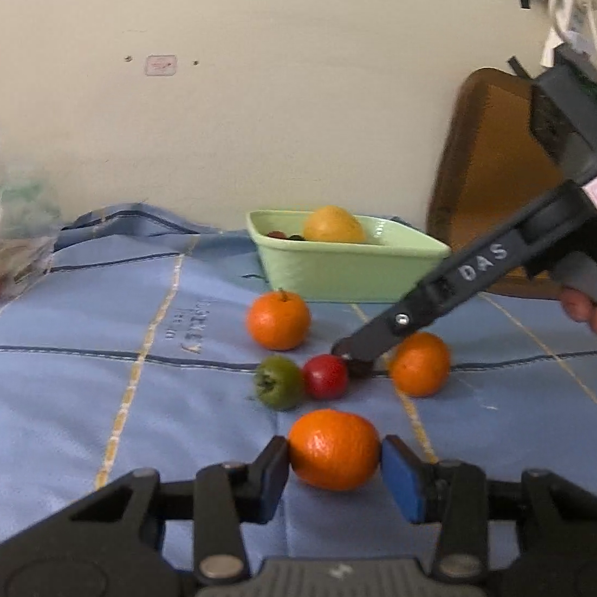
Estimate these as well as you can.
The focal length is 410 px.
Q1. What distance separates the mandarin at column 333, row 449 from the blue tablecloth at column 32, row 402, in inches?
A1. Roughly 6.7 inches in a straight line.

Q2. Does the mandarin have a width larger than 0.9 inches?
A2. Yes.

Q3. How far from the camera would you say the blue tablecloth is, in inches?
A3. It's roughly 6.8 inches from the lens.

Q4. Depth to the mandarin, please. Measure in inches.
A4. 5.5 inches, roughly.

